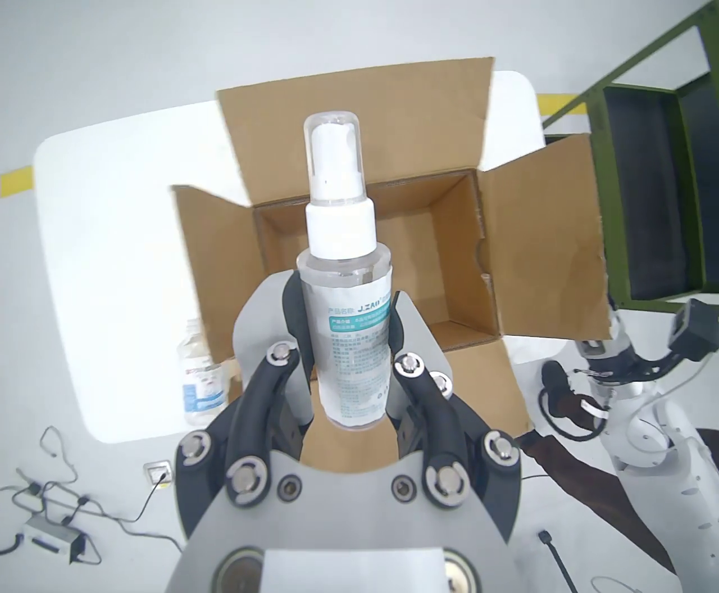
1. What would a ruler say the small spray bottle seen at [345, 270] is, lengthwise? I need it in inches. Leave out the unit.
5.3
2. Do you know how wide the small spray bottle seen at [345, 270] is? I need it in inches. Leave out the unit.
1.4
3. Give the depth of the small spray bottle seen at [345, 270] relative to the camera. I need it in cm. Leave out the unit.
10.1
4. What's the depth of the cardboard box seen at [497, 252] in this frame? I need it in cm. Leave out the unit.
35.8
